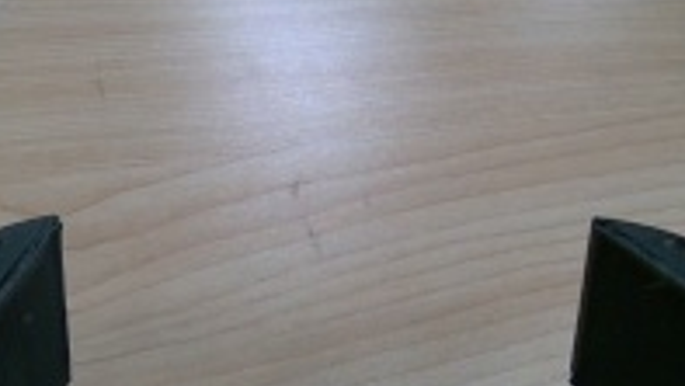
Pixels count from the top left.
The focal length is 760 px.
Estimate depth: the spot at pixel [425, 262]. -> The depth is 6.7 inches.
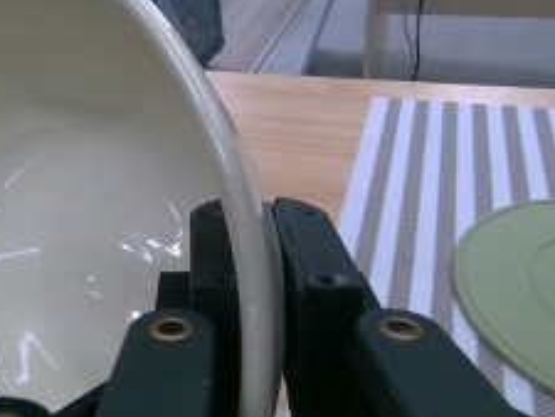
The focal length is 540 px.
Estimate depth: the spot at pixel [400, 23]. -> The depth is 64.8 inches.
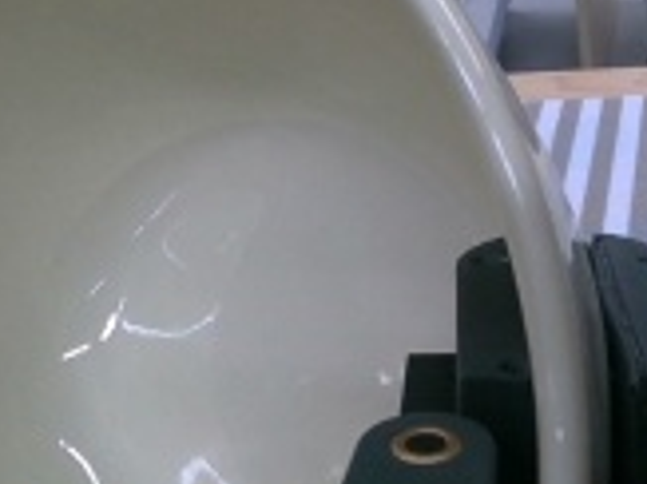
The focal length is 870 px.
Estimate depth: the spot at pixel [295, 478]. -> The depth is 6.8 inches.
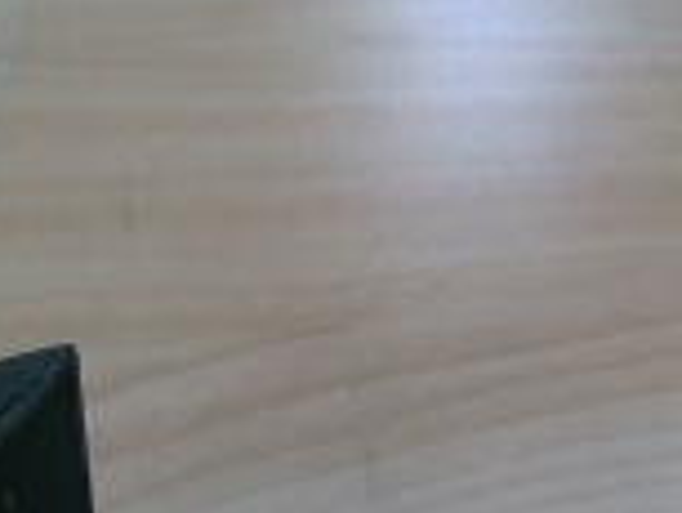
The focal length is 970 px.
Estimate depth: the spot at pixel [483, 452]. -> The depth is 6.9 inches.
